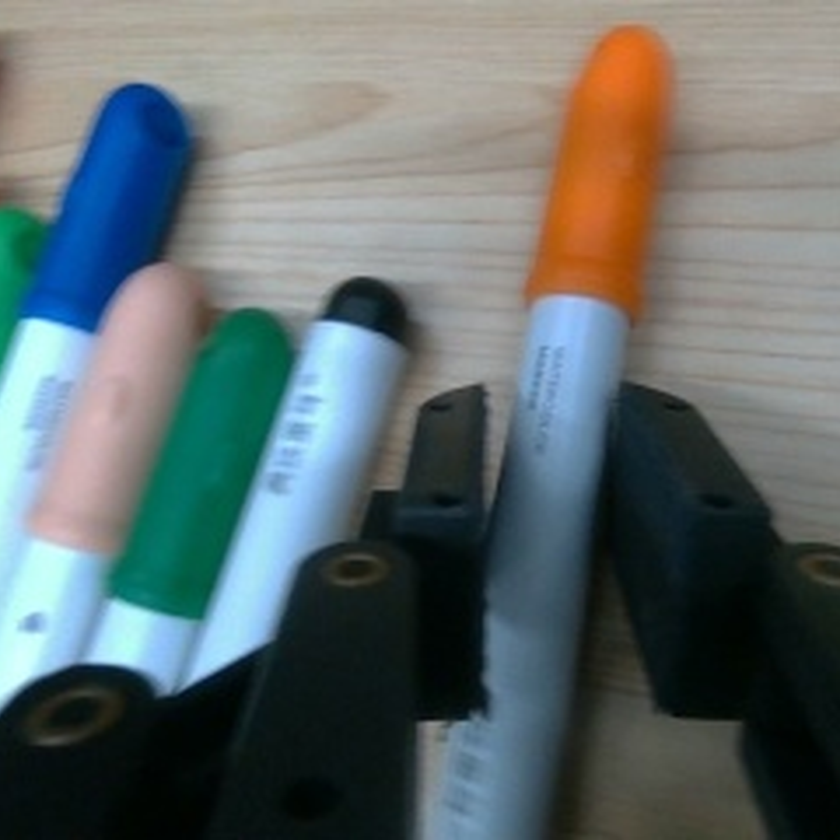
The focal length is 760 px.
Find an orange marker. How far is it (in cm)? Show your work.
Position in the image: (505, 754)
Edges: (512, 428), (602, 444)
Size in the image = sqrt((602 - 512)^2 + (444 - 428)^2) = 91 px
Real size ≈ 1.1 cm
Depth = focal length * real size / size in the image = 760 * 1.1 / 91 = 9.2 cm
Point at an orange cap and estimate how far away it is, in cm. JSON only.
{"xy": [607, 169], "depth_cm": 10.6}
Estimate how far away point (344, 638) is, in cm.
6.2
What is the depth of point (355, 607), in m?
0.065
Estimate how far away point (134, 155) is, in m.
0.131
